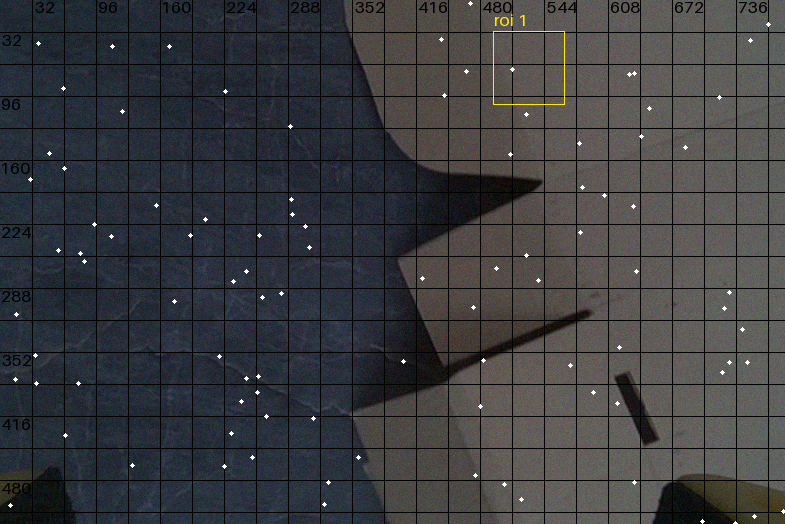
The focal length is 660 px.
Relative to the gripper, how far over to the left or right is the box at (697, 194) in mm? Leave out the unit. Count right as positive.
98
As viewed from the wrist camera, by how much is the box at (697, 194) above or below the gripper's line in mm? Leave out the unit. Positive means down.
-6
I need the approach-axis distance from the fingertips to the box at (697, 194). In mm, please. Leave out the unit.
114
